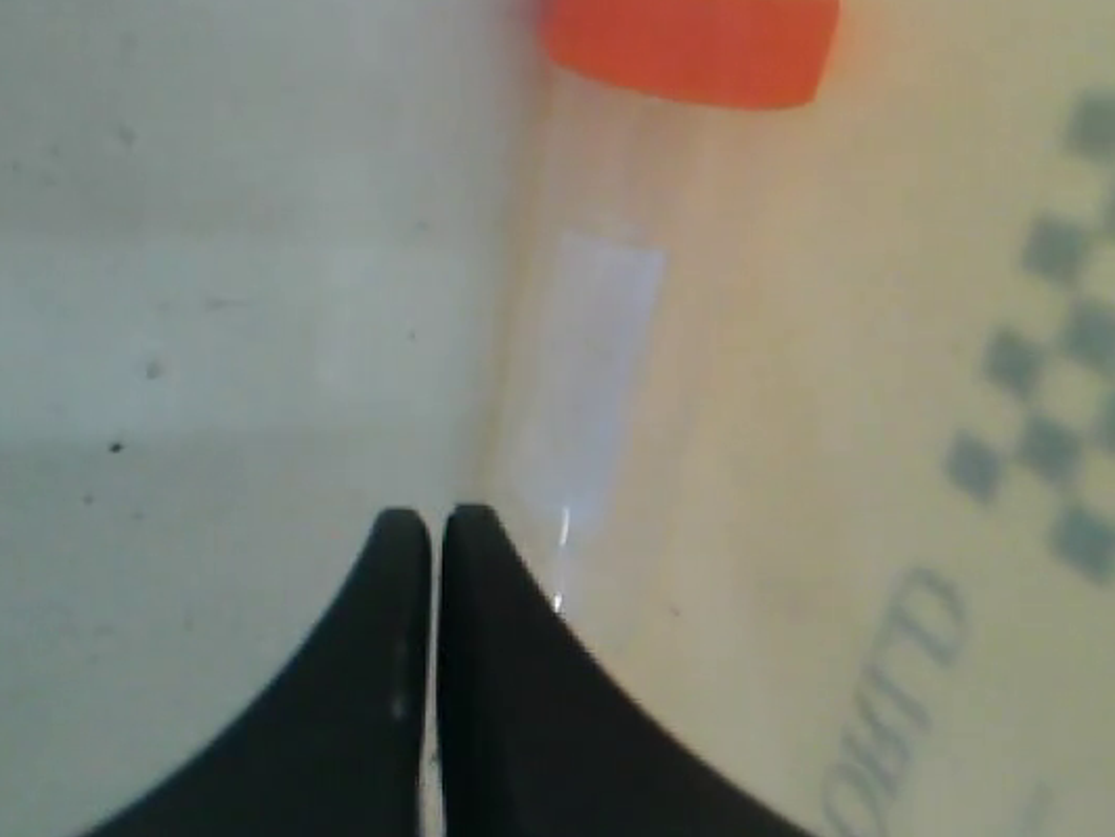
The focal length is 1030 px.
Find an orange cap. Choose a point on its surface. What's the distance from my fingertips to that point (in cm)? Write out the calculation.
Where the fingertips would meet: pixel (440, 586), depth ≈ 12.0 cm
Orange cap: pixel (669, 24), depth ≈ 11.9 cm
Ahead = object depth − fingertip depth = 11.9 − 12.0 = -0.1 cm
Right of the fingertips ≈ 2.6 cm
Down from the fingertips ≈ -6.5 cm
Distance = √(ahead² + right² + down²) = √((-0.1)² + 2.6² + (-6.5)²) = 7.0 cm
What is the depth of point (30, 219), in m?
0.12
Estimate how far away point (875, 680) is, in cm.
12.9
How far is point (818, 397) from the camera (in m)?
0.14
